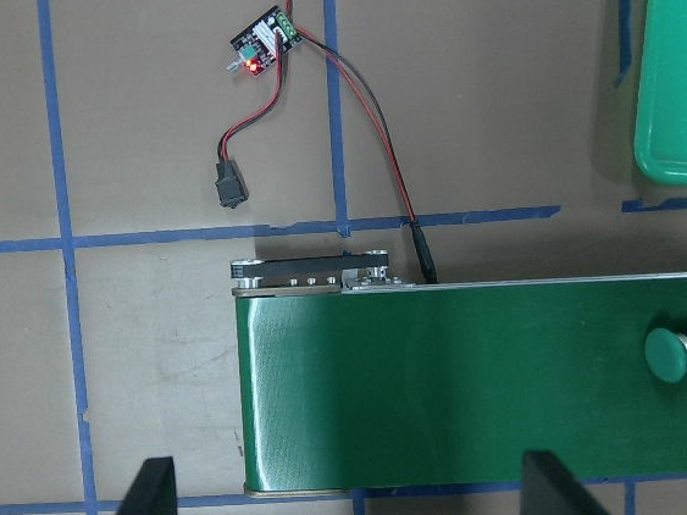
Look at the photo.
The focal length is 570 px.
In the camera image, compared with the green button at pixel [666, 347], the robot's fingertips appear lower.
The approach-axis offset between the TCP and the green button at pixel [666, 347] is 24.5 centimetres.
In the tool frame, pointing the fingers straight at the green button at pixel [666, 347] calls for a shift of 24.9 centimetres to the right and 3.0 centimetres down.
